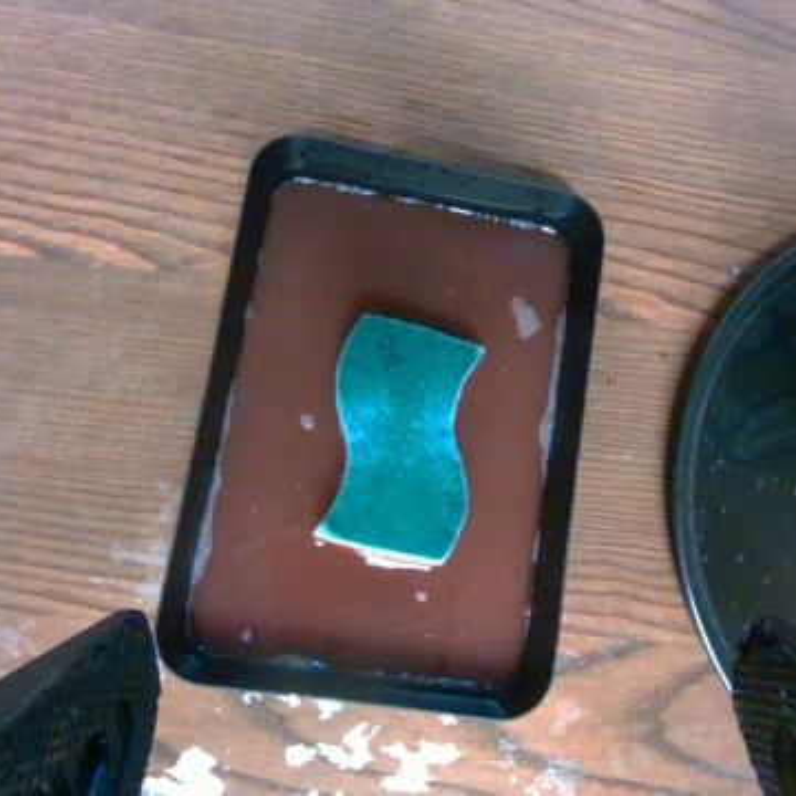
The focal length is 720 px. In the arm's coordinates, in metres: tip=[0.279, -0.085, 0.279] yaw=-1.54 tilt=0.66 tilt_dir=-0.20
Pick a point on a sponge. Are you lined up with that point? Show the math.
Sponge: pixel (394, 518)
Where the gripper would land if lowered straight down: (346, 560)
Error right in the picture ≈ 0.022 m
Error up in the picture ≈ 0.021 m
Picture right, in the arm's axes = (cos(yaw), sin(yaw)) = (cos(-1.54), sin(-1.54)) = (0.031, -1.000)
Picture up, in the arm's axes = (-sin(yaw), cos(yaw)) = (1.000, 0.031)
Move = error right × picture right + error up × picture up = 0.022 × (0.031, -1.000) + 0.021 × (1.000, 0.031) = (0.022, -0.021) m
Goal = tip + move = (0.279, -0.085) + (0.022, -0.021) = (0.301, -0.106) m
Length of the move = √(0.022² + (-0.021)²) = 0.030 m
Lined up (within 0.02 m)? 0.030 ≥ 0.02, so no
